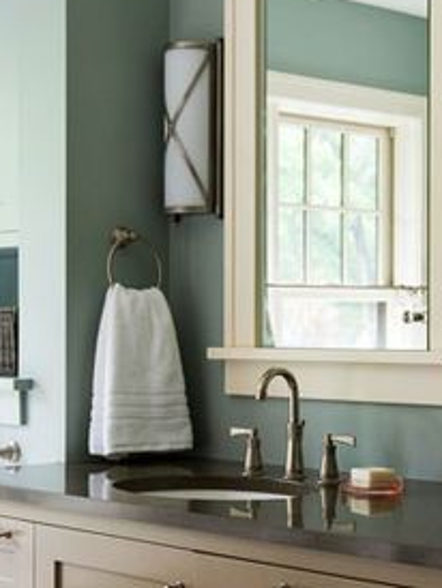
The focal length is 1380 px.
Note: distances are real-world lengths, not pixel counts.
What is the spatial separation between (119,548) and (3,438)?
922mm

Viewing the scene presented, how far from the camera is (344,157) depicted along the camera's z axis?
2770 mm

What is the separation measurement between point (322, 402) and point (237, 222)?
1.50ft

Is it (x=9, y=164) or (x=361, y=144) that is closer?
(x=361, y=144)

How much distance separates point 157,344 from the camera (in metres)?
3.07

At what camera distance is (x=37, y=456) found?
312 cm

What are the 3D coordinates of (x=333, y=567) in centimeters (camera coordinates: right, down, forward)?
(16, 40, 199)

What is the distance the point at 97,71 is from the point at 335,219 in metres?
0.69

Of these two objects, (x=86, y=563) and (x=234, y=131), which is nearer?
(x=86, y=563)

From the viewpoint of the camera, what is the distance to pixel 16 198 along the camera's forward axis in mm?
3234

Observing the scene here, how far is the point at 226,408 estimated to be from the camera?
10.2 ft

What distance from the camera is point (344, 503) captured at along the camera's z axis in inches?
92.5

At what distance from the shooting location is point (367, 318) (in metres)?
2.75

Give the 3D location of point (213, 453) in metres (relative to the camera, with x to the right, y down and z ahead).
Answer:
(-0.02, 0.36, 3.12)

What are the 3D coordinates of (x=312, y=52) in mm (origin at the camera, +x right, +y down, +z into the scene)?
(188, -491, 2891)

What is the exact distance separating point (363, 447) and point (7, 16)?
133cm

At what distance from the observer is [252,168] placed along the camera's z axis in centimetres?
302

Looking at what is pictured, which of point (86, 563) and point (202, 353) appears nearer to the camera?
point (86, 563)

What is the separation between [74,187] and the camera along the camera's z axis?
307 centimetres

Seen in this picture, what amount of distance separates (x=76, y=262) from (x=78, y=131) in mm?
284

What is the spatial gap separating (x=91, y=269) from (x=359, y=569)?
1.32 m
